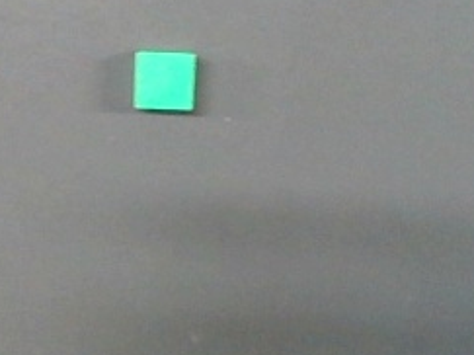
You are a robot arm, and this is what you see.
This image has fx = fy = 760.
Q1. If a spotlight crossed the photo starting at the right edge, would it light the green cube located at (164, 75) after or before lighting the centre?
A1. after

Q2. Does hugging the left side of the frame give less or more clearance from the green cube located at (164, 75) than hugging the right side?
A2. less

